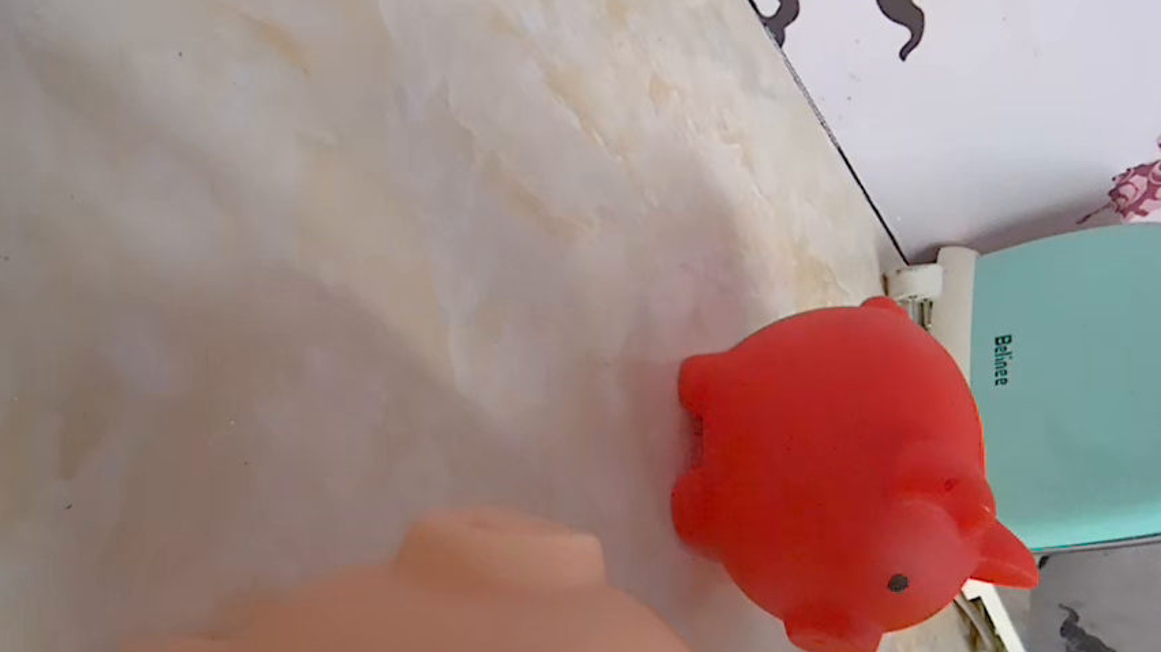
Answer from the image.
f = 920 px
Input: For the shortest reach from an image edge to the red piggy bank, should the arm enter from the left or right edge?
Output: Right.
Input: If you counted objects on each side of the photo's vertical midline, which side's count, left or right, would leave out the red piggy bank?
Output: Left.
